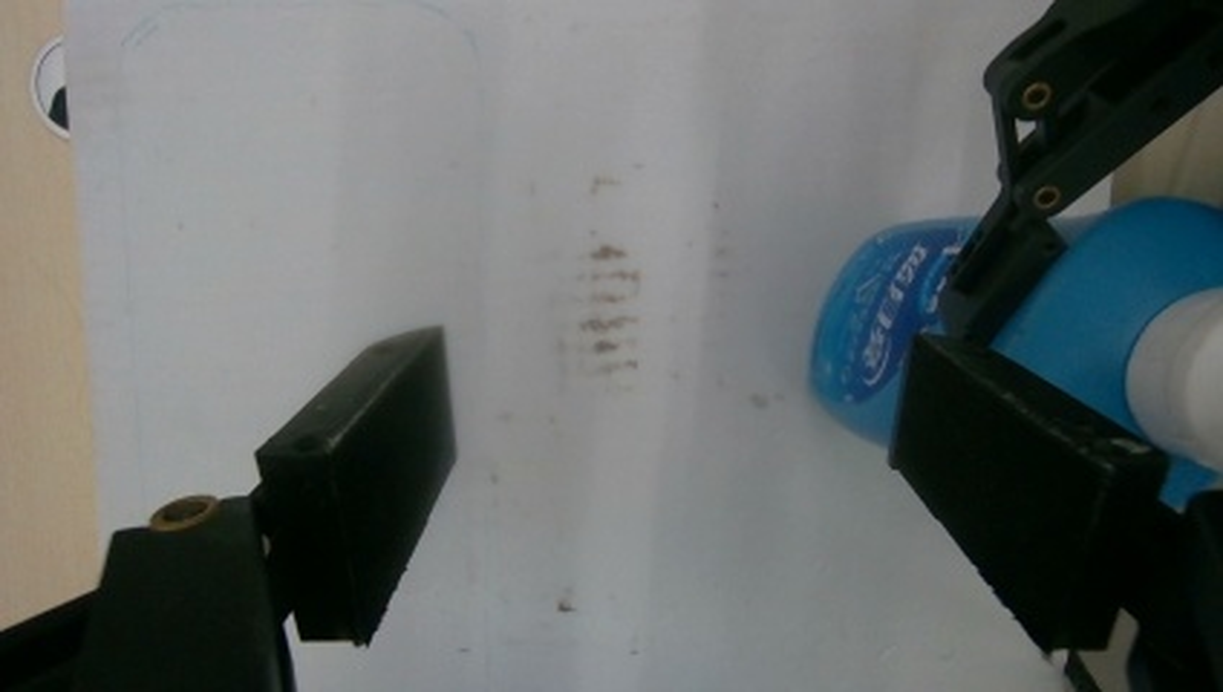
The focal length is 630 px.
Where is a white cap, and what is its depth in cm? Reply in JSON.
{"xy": [1175, 376], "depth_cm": 11.1}
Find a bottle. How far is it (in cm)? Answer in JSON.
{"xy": [1140, 263], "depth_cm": 13.1}
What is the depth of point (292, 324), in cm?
31.0
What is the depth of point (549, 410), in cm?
31.0
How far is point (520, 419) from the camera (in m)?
0.311
